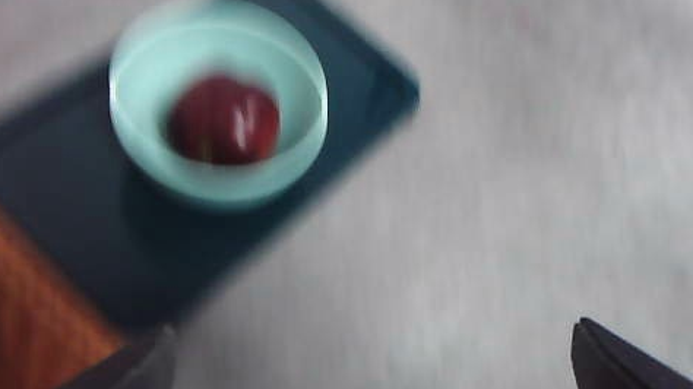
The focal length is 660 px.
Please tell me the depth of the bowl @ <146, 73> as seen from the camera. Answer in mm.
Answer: 400 millimetres
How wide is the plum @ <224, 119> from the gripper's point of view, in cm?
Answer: 6.2 centimetres
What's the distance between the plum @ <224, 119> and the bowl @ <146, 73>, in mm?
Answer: 61 millimetres
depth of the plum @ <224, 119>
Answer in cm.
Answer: 38.1 centimetres
